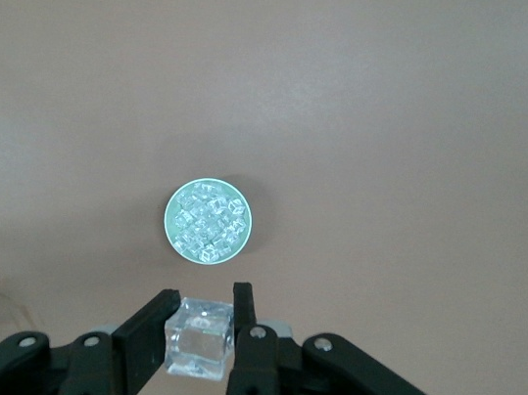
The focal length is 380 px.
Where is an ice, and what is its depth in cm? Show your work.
Location: (200, 330)
Edge pixels: (193, 376), (203, 300)
Span in the image = sqrt((203 - 193)**2 + (376 - 300)**2) = 77 px
Physical span ~ 2.8 cm
Distance = focal length * physical span / span in the image = 380 * 2.8 / 77 = 13.8 cm
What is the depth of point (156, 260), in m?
0.64
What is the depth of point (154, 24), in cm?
61.2
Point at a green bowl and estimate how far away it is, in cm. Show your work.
Location: (230, 191)
Edge pixels: (165, 221), (251, 221)
Span in the image = 251 - 165 = 86 px
Physical span ~ 13.5 cm
Distance = focal length * physical span / span in the image = 380 * 13.5 / 86 = 59.7 cm
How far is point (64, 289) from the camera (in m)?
0.65
